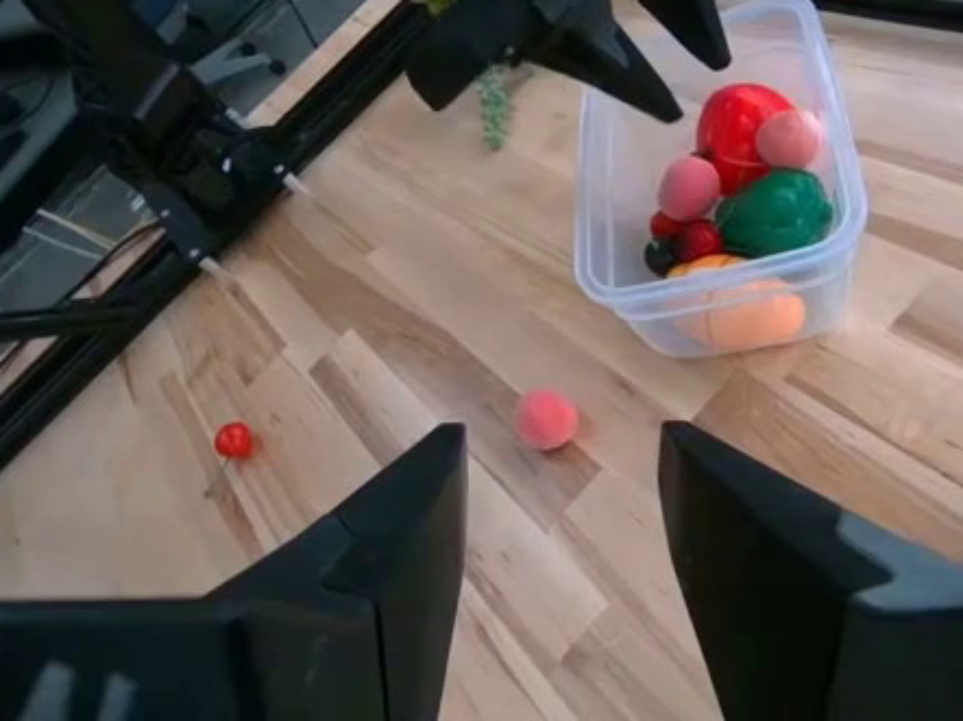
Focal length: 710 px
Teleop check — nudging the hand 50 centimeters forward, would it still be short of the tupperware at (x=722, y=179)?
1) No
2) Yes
1) No
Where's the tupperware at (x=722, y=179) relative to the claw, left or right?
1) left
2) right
2) right
